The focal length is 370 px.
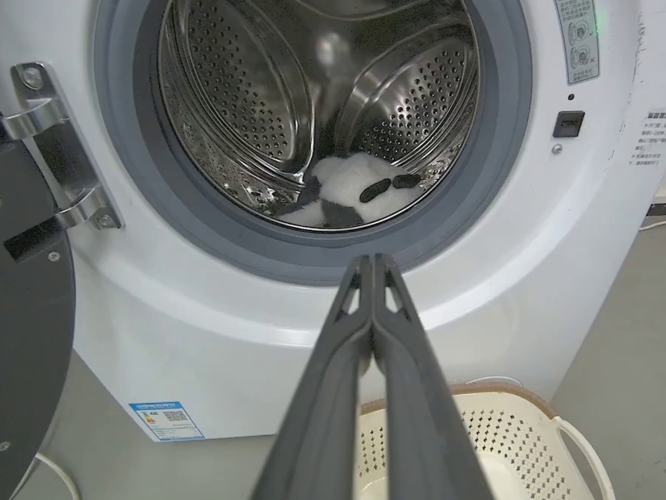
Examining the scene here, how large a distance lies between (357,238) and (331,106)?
33.5 centimetres

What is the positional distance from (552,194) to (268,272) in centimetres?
29.2

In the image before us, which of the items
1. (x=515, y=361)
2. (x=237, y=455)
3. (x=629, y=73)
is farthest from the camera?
(x=237, y=455)

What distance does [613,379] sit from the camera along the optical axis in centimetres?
58.0

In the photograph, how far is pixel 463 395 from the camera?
0.449m

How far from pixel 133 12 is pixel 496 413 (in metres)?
0.559

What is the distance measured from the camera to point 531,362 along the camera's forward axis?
0.446m

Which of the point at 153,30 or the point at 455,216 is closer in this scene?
the point at 153,30

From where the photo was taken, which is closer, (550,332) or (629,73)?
(629,73)

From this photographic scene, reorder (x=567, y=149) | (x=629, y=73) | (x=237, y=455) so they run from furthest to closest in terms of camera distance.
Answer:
(x=237, y=455), (x=567, y=149), (x=629, y=73)

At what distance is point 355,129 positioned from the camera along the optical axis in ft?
2.226

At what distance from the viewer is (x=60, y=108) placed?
28.8 cm

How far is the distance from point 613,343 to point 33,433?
2.787 feet

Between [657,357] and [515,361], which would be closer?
[515,361]

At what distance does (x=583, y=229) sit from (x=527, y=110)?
13.3 cm

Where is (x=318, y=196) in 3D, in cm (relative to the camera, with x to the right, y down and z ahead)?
(-2.4, -8.4, 58.5)

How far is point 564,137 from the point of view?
285mm

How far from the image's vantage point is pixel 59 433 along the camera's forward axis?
0.642 meters

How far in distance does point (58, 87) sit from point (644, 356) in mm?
907

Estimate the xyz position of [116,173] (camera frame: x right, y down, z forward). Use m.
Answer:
(-0.183, -0.065, 0.327)

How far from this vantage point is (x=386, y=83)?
63.2cm

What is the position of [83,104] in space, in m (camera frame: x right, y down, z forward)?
(-0.189, -0.110, 0.291)

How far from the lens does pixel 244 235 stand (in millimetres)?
399
